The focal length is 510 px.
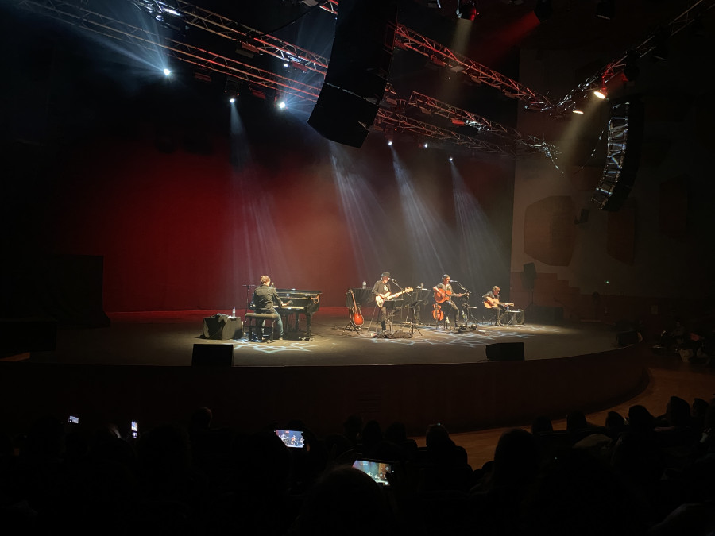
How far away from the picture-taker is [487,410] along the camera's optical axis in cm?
646

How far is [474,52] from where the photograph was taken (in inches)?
545

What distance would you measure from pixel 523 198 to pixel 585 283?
11.2ft

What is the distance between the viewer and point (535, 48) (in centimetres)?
1498

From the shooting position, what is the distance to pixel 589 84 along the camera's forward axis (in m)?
10.3

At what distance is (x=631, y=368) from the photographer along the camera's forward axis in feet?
28.5

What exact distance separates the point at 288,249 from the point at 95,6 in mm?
7143

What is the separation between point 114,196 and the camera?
11297mm

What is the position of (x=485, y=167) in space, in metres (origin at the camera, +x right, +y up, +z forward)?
(4.41, 3.49, 17.64)

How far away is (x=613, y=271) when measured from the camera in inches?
576

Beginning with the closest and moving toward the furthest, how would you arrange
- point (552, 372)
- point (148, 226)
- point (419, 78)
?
point (552, 372) → point (148, 226) → point (419, 78)

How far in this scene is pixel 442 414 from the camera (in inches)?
246

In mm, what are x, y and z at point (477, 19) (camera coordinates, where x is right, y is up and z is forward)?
(2760, 5741, 11773)

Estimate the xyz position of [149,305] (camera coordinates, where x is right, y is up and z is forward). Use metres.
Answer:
(-4.82, -0.87, 11.82)

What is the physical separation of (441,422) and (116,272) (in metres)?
8.40

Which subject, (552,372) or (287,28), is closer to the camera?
(552,372)

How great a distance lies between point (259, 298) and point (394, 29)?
505 centimetres

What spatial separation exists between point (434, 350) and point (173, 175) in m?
7.69

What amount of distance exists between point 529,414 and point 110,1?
9807 millimetres

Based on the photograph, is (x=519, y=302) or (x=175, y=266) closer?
(x=175, y=266)

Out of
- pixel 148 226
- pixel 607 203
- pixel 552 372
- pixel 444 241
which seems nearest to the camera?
pixel 552 372

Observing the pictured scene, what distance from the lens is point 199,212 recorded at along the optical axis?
12555 mm

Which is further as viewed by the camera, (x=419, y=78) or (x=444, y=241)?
(x=444, y=241)
